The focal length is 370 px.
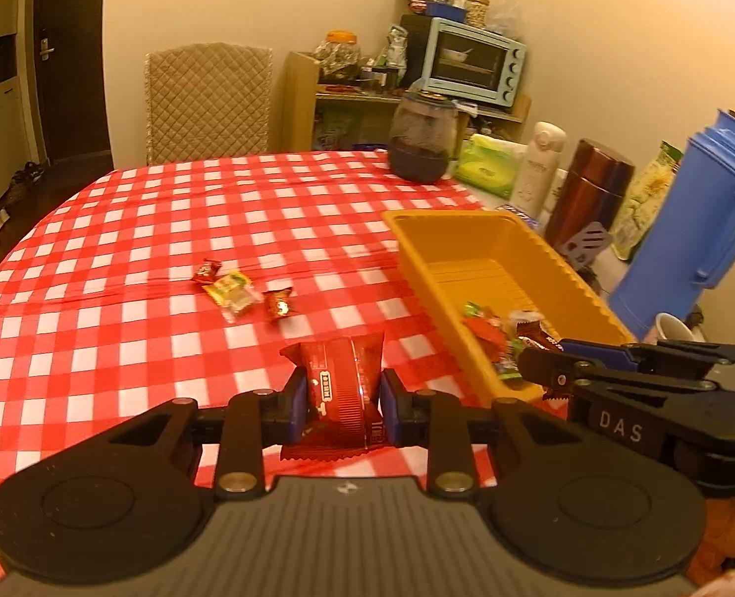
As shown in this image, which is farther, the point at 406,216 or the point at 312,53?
the point at 312,53

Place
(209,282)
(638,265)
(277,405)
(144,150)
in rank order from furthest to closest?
(144,150) > (638,265) > (209,282) > (277,405)

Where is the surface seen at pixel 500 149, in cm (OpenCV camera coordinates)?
(27.7, -30.1, 68.2)

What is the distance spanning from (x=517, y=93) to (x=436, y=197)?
3.502 ft

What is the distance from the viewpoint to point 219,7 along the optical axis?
0.948 metres

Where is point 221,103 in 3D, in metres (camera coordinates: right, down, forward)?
(-0.476, -0.641, 1.028)

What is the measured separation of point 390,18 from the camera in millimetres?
1190

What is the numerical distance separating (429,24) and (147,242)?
3.913 ft

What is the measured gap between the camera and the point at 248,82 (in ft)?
3.364

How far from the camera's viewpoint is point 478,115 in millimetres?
1312

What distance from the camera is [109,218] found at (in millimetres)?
446

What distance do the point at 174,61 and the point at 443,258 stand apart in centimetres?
105.8

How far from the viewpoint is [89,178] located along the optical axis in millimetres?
1993

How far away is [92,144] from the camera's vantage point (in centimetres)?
218.2

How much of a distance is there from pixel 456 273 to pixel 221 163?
472 millimetres

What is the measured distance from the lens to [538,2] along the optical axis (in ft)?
3.268

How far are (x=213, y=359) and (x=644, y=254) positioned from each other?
22.10 inches

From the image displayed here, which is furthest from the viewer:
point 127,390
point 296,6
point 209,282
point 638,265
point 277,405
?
point 296,6

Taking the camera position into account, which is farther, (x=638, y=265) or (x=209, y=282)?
(x=638, y=265)

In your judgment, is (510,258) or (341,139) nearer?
(510,258)

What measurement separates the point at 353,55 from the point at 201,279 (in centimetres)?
112.9

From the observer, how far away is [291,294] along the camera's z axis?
1.298 feet

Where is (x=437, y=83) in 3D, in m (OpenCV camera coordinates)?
(0.267, -0.780, 1.173)
